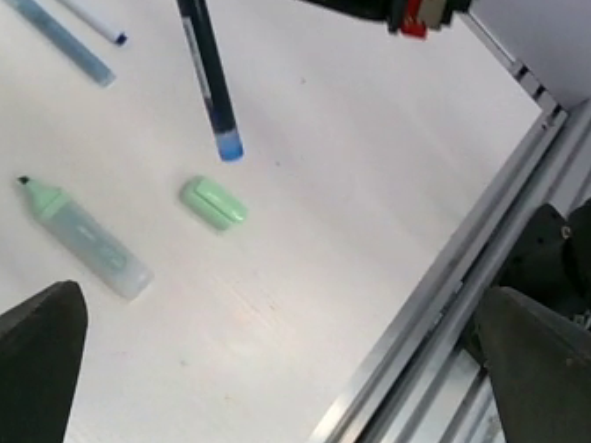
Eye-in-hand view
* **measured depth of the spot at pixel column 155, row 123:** 19.5 in.
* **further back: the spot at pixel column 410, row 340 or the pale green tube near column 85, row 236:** The spot at pixel column 410, row 340.
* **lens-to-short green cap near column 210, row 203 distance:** 18.7 in.
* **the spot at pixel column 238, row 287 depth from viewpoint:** 18.8 in.
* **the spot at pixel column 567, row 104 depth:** 32.5 in.
